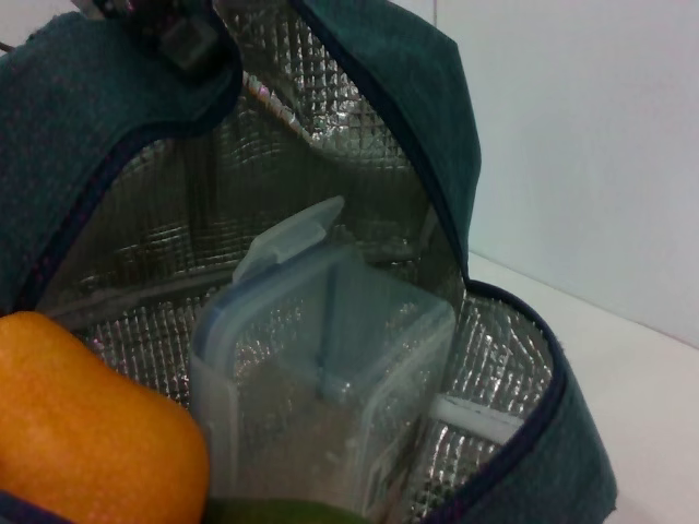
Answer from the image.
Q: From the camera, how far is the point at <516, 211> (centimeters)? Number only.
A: 60.5
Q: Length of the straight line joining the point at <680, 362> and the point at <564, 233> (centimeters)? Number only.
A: 14.1
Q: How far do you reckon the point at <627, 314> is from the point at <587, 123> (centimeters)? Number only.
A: 15.5
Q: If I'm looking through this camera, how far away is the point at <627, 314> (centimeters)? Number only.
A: 53.1
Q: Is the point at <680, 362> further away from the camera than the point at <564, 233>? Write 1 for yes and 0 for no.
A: 0
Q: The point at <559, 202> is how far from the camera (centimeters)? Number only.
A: 55.4
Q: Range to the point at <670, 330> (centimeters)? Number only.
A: 49.8
